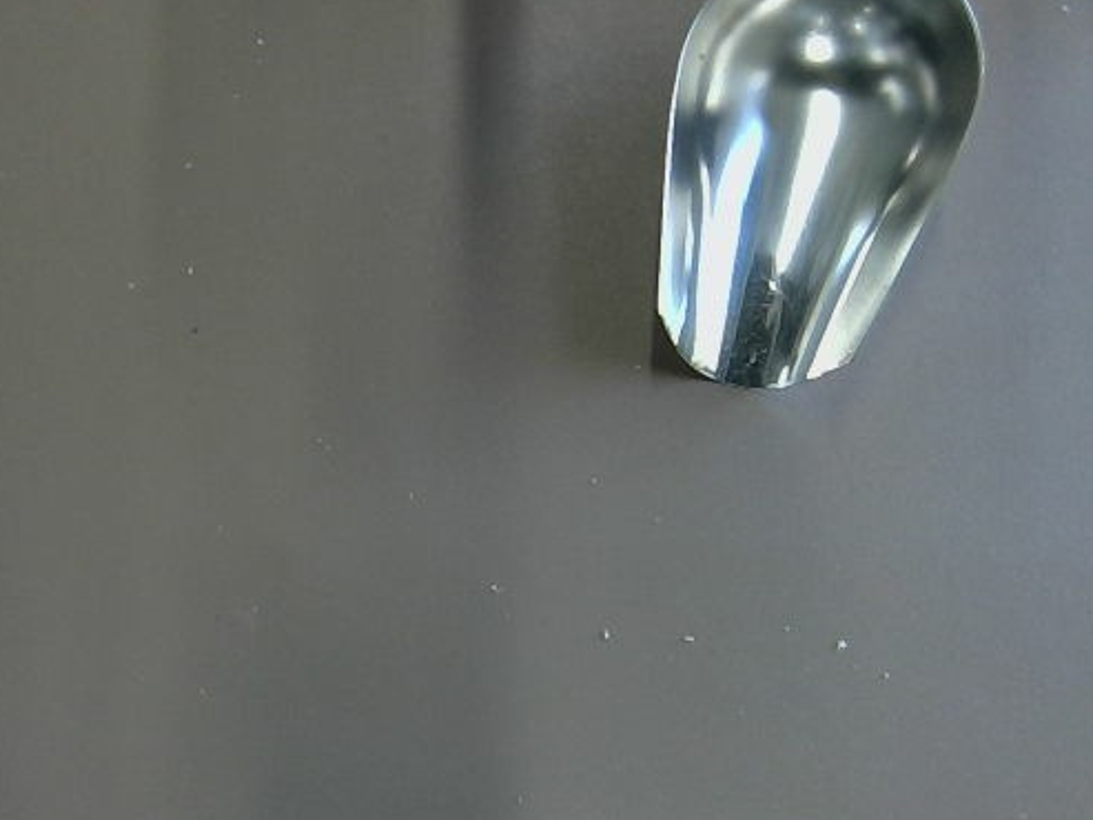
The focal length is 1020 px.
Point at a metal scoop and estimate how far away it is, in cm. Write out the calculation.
Location: (830, 69)
Edges: (667, 159), (944, 180)
Size in pixels = sqrt((944 - 667)^2 + (180 - 159)^2) = 278 px
Actual size: about 9.3 cm
Depth = focal length * actual size / size in pixels = 1020 * 9.3 / 278 = 34.1 cm
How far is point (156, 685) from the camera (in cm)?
38.5
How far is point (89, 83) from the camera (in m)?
0.413
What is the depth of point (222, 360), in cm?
39.5
